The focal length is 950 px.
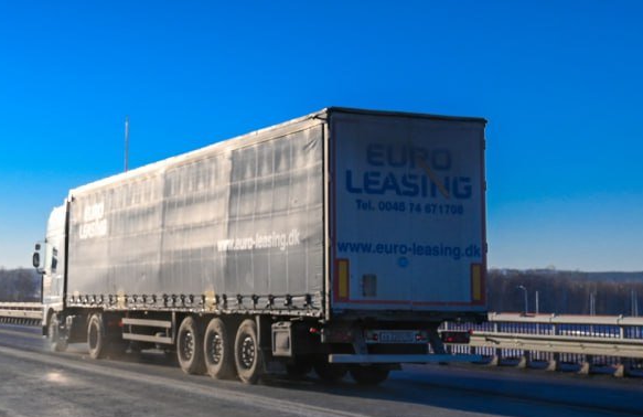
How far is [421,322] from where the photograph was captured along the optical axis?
15.3 metres

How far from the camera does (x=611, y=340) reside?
19.2m

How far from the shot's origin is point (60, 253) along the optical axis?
2431 cm

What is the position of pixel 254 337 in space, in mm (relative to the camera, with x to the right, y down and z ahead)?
(-1126, 2154, 15711)

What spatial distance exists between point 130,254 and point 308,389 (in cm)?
659

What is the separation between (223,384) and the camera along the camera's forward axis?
15.6m

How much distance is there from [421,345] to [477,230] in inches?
79.8

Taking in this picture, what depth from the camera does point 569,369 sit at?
67.2 ft

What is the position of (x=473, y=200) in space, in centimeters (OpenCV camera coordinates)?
(237, -11, 1540)

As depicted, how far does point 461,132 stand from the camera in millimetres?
15319

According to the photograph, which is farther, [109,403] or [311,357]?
[311,357]

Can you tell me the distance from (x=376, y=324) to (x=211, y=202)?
4.16 m

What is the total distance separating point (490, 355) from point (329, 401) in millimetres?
9568

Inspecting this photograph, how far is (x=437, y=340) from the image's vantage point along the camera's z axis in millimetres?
15343

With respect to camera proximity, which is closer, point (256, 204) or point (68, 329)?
point (256, 204)

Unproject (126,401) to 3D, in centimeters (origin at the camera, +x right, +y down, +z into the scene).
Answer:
(-273, 271, 1294)

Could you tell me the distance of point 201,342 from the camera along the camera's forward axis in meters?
17.4

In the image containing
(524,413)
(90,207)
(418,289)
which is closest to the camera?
(524,413)

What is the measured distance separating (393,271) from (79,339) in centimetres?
1138

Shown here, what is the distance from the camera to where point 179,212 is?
18194 millimetres

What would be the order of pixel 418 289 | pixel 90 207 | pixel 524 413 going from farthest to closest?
pixel 90 207
pixel 418 289
pixel 524 413

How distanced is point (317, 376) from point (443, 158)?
513 cm
